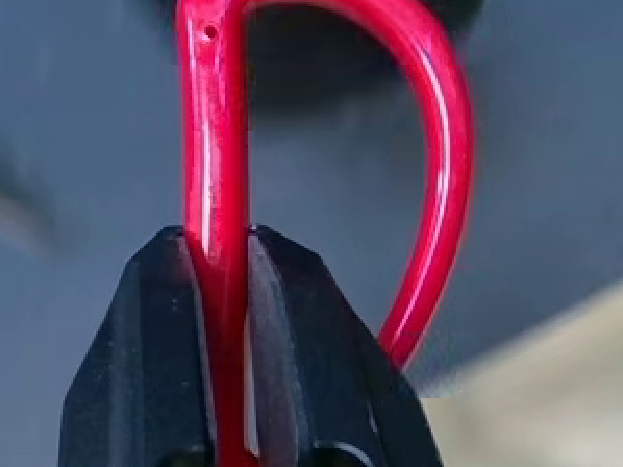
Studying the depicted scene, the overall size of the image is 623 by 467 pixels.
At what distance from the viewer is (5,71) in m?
0.219

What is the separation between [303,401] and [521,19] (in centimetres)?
21.6

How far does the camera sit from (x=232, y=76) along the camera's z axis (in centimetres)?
12.2

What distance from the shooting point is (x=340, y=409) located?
88mm

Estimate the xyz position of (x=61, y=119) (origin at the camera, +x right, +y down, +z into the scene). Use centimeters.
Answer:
(-7.4, -3.3, 23.3)

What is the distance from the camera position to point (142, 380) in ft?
0.291

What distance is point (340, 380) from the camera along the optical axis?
3.63 inches

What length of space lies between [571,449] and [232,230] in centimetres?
24.7

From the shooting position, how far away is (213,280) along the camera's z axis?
12.3 centimetres

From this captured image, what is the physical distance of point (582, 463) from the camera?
0.322m

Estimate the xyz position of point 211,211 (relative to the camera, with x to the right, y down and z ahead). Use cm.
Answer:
(-1.5, -0.3, 12.2)

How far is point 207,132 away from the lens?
0.395 feet

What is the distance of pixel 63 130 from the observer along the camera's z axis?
235mm

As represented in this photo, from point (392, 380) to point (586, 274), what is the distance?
272 mm

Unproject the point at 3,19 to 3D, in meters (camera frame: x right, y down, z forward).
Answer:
(-0.083, -0.058, 0.211)
